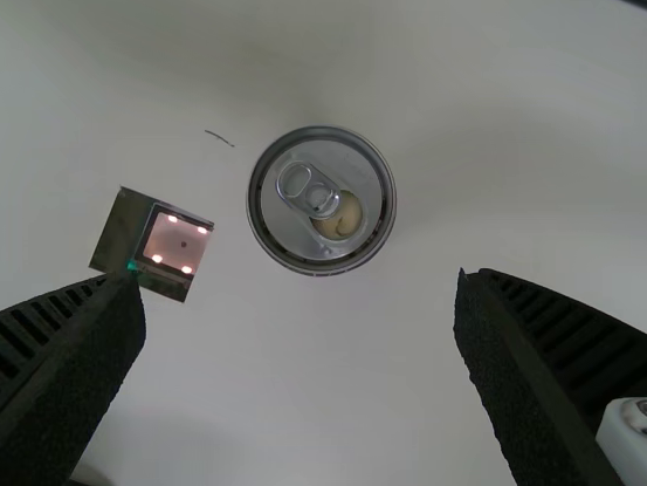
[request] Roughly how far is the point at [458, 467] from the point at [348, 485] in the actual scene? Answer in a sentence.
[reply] The distance from the point at [458, 467] to the point at [348, 485] is 7.7 centimetres.
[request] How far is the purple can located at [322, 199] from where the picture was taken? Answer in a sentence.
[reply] Relative to the camera, the purple can located at [322, 199] sits at a depth of 28.3 centimetres.
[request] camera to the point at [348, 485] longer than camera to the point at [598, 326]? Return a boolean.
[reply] true
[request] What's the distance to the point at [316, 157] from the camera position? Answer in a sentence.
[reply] The point at [316, 157] appears at a camera distance of 31.5 centimetres.
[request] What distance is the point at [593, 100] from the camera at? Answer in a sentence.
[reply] The point at [593, 100] sits 32.1 centimetres from the camera.
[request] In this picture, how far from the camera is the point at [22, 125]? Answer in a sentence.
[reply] Relative to the camera, the point at [22, 125] sits at a depth of 32.2 centimetres.
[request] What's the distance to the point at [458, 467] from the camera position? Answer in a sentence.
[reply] The z-distance from the camera to the point at [458, 467] is 31.2 centimetres.
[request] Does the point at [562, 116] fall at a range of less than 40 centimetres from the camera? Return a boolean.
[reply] true
